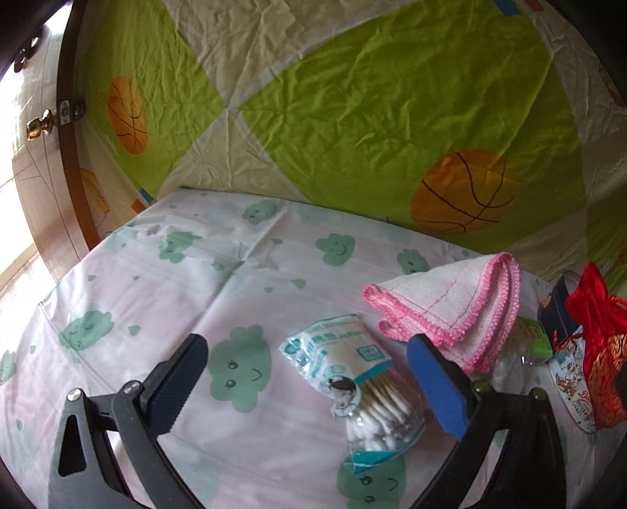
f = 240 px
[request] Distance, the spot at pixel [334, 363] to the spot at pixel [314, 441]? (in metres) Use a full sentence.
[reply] The distance from the spot at pixel [334, 363] to the spot at pixel [314, 441] is 0.054 m.
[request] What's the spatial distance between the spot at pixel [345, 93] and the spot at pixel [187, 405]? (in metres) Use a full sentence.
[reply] The spot at pixel [345, 93] and the spot at pixel [187, 405] sit about 0.313 m from each other.
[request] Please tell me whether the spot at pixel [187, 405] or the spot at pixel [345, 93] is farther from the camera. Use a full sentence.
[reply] Of the spot at pixel [187, 405] and the spot at pixel [345, 93], the one with the larger depth is the spot at pixel [345, 93].
